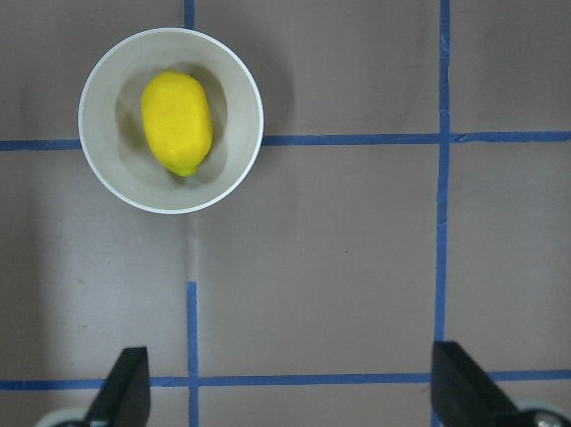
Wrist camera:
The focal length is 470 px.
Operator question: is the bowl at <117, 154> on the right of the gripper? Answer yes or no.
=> No.
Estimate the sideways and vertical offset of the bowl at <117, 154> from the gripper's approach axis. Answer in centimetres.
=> 13 left, 6 up
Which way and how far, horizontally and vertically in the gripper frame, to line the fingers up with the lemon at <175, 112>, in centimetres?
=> 8 left, 9 up
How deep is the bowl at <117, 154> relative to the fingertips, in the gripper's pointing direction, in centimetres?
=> 27
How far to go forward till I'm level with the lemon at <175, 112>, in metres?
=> 0.24
